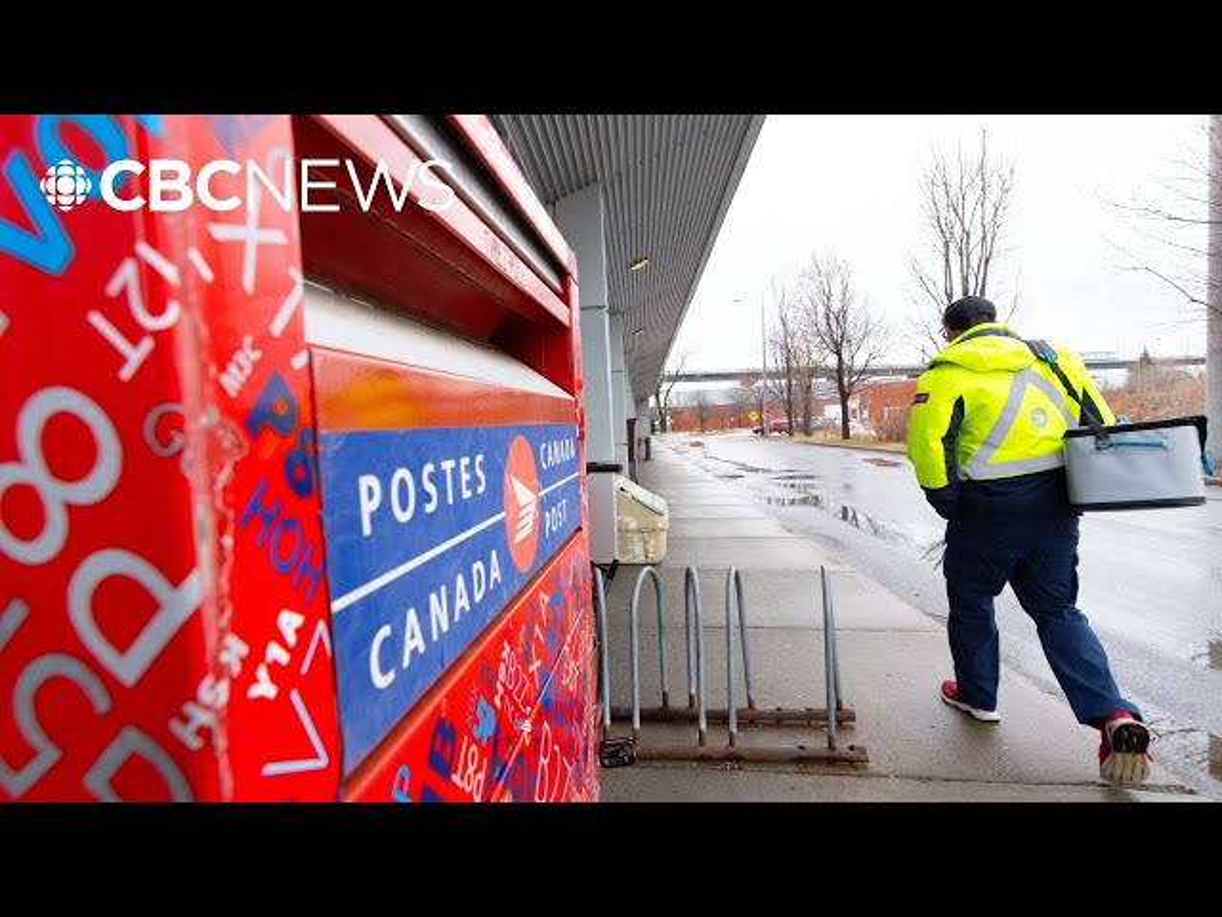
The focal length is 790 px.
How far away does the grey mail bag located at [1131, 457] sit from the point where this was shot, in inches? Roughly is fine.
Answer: Roughly 97 in.
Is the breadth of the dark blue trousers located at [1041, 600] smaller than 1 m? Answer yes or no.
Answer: yes
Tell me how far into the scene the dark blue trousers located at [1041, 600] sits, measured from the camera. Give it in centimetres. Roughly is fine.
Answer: Around 263 cm.
